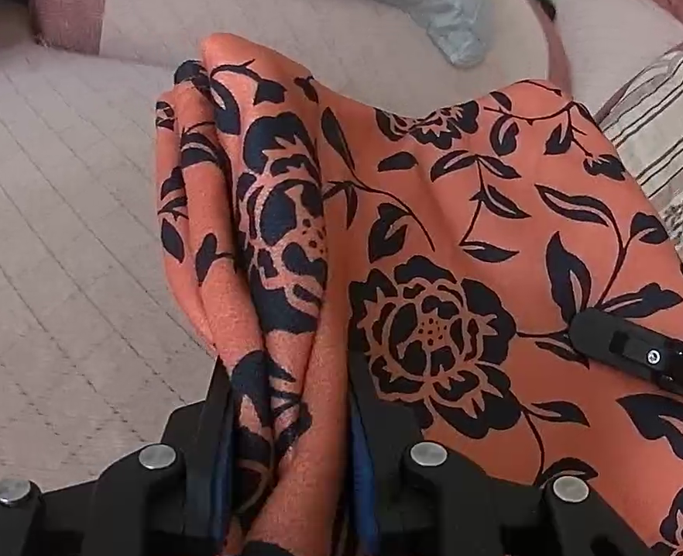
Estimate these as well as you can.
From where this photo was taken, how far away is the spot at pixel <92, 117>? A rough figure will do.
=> 341 mm
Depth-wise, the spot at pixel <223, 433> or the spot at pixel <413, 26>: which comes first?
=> the spot at pixel <223, 433>
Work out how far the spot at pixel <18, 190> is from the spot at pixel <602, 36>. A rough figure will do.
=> 910 mm
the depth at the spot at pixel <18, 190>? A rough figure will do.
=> 266 mm
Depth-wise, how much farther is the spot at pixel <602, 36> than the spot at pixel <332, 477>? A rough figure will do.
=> 612 mm
